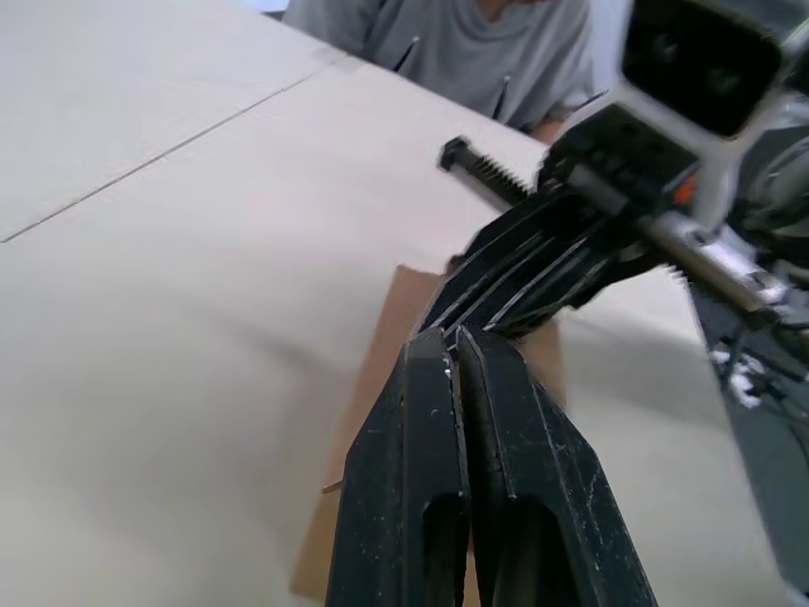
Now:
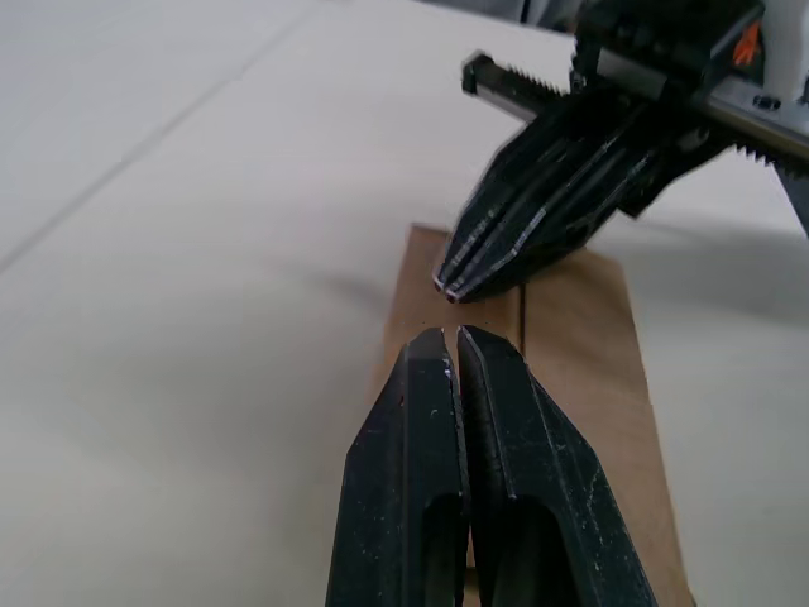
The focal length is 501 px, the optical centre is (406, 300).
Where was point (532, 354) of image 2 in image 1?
hidden
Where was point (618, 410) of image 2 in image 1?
hidden
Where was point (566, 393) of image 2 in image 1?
hidden
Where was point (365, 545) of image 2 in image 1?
on the gripper
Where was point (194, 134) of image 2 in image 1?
[203, 149]
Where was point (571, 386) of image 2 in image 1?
hidden
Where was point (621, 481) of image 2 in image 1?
hidden
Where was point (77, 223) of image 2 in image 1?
[87, 206]
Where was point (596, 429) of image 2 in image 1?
hidden
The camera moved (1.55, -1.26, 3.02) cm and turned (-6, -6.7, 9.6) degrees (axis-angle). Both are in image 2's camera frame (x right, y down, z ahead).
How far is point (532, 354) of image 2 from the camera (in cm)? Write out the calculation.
Same point in image 1: hidden, so can't triangulate
Depth by eye ≈ 12.3 cm
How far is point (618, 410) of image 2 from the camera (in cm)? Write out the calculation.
Same point in image 1: hidden, so can't triangulate
Depth by eye ≈ 11.8 cm
